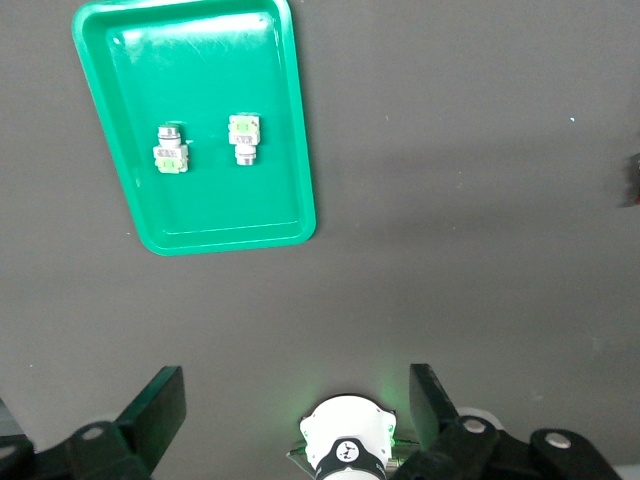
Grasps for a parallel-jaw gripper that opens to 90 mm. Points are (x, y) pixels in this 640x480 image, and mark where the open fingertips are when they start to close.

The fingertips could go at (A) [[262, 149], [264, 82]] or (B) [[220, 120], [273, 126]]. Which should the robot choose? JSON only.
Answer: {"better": "B", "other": "slips"}

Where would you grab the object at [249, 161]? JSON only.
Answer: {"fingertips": [[226, 138], [268, 139]]}

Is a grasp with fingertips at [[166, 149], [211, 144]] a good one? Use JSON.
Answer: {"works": false, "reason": "finger_hits_object"}

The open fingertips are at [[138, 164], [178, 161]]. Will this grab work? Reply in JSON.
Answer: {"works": false, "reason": "finger_hits_object"}

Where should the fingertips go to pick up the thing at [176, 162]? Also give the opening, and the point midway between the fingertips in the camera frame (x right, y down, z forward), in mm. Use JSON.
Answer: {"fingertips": [[148, 141], [202, 162]], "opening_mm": 77, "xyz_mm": [-206, -129, 539]}

